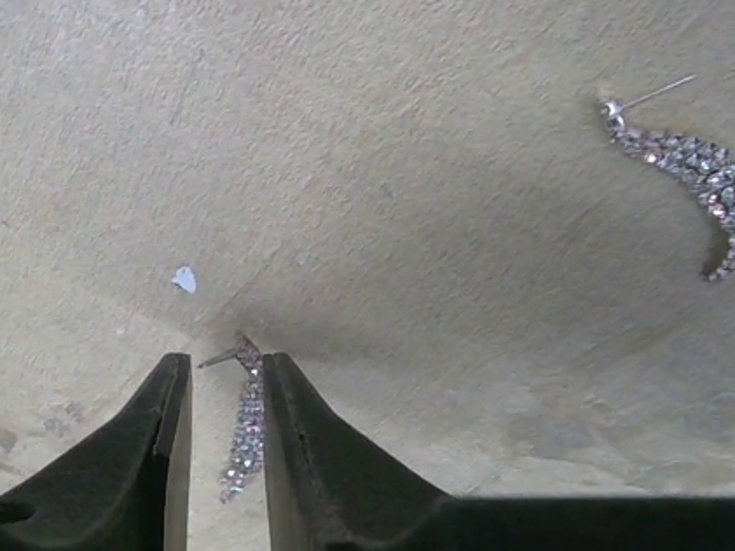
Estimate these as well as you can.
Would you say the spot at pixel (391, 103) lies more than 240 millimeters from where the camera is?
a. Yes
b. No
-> b
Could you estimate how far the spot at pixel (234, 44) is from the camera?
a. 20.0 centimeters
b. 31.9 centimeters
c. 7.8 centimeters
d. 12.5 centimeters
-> d
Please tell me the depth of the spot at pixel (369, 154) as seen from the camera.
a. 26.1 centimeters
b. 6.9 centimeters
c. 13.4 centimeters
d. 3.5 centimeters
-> c
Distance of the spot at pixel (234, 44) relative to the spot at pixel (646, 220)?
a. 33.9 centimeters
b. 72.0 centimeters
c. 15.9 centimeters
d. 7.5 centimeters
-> d
